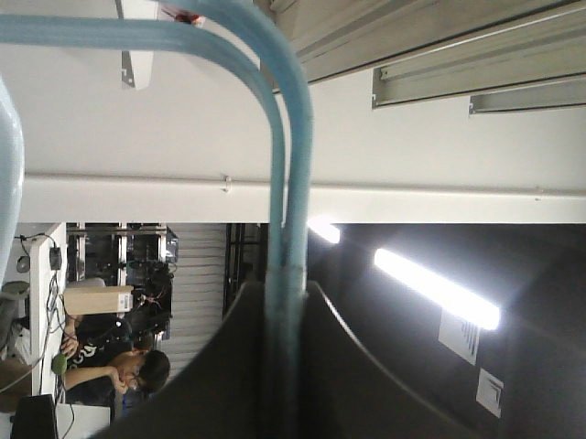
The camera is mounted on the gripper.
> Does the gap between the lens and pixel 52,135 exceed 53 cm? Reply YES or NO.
YES
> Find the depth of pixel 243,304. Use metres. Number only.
0.096
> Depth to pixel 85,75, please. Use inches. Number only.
42.0
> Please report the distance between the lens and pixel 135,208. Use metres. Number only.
1.134
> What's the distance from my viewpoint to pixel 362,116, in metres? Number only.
1.271
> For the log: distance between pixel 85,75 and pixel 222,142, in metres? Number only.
0.357
